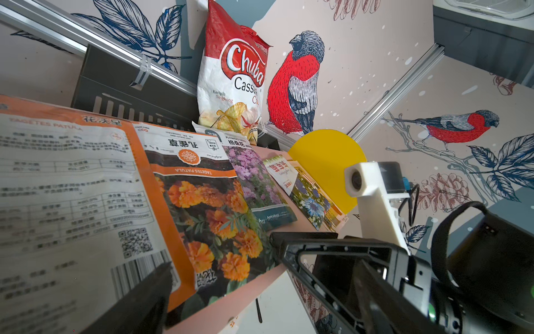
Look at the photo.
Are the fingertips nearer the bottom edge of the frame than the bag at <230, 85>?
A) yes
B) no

A

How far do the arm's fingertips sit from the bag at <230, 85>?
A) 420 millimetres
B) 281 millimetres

B

